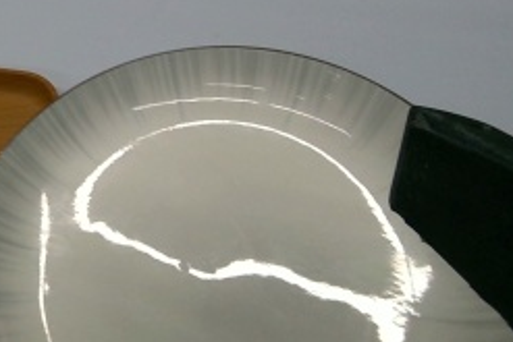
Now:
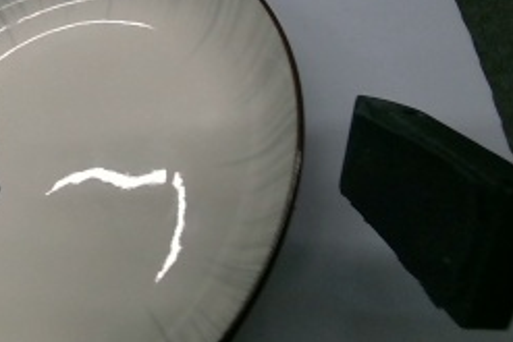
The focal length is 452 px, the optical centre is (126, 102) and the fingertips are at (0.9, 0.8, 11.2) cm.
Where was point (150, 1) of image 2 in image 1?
[333, 128]
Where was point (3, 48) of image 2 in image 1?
[171, 120]
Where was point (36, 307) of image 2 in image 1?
out of view
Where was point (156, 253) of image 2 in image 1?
out of view
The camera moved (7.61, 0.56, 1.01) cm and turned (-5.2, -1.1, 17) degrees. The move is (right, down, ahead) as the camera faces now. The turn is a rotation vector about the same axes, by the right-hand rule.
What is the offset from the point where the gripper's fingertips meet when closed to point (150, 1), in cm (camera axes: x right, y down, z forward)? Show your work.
In image 1: (333, 128)
Lens distortion: small
Corrected for the turn = (333, 128) rotated by (5.2, 1.1, -17) degrees = (337, 24)
Parallax in x = 337 - 150 = 187 px
Pixels from centre = 337 - 126 = 211 px
Depth = (focal length * move right - pixels from centre * move ahead) / parallax = (452 * 7.61 - 211 * 1.01) / 187 = (3439.72 - 213.11) / 187 = 3226.61 / 187 = 17.3 cm
Right of the camera = (x - centre x) * depth / focal length = (150 - 126) * 17.3 / 452 = 0.9 cm
Down from the camera = (y - centre y) * depth / focal length = (1 - 102) * 17.3 / 452 = -3.9 cm
From the fingertips = (right, down, depth) - fingertips = (0.9, -3.9, 17.3) - (0.9, 0.8, 11.2) = (0.0, -4.7, 6.1) cm
Would the fingertips close on that exact spot? no
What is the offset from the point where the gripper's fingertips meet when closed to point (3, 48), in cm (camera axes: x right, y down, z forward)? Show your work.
In image 1: (171, 120)
Lens distortion: small
Corrected for the turn = (171, 120) rotated by (5.2, 1.1, -17) degrees = (177, 64)
Parallax in x = 177 - 3 = 174 px
Pixels from centre = 177 - 126 = 51 px
Depth = (focal length * move right - pixels from centre * move ahead) / parallax = (452 * 7.61 - 51 * 1.01) / 174 = (3439.72 - 51.51) / 174 = 3388.21 / 174 = 19.5 cm
Right of the camera = (x - centre x) * depth / focal length = (3 - 126) * 19.5 / 452 = -5.3 cm
Down from the camera = (y - centre y) * depth / focal length = (48 - 102) * 19.5 / 452 = -2.3 cm
From the fingertips = (right, down, depth) - fingertips = (-5.3, -2.3, 19.5) - (0.9, 0.8, 11.2) = (-6.2, -3.1, 8.3) cm
Would the fingertips close on that exact spot? no
